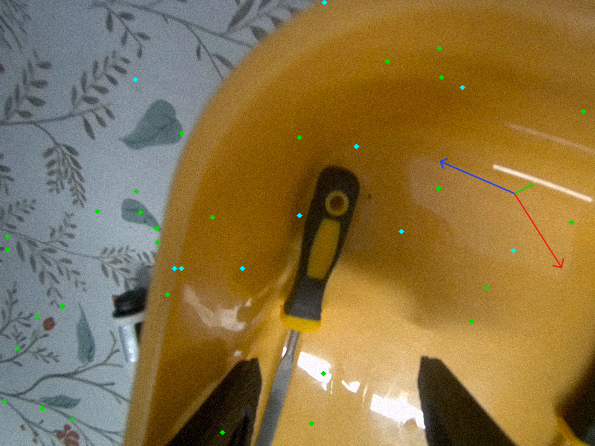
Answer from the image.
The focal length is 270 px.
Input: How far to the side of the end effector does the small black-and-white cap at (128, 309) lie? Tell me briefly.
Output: 94 mm to the left or so.
